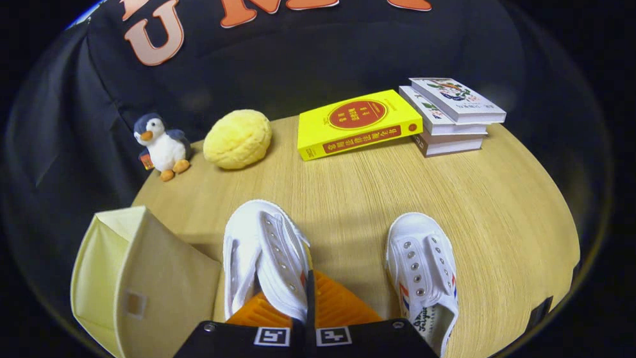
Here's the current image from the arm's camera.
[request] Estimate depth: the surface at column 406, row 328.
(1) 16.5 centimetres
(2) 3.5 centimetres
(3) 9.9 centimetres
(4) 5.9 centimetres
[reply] (4)
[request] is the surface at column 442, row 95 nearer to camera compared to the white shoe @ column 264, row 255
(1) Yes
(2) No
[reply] (2)
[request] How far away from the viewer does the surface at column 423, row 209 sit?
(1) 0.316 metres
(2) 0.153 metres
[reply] (1)
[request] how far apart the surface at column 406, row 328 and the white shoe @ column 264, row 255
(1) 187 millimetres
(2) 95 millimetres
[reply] (2)
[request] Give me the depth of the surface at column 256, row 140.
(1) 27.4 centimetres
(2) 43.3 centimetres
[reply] (2)
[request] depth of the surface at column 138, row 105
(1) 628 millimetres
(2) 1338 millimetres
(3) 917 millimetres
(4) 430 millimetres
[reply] (1)
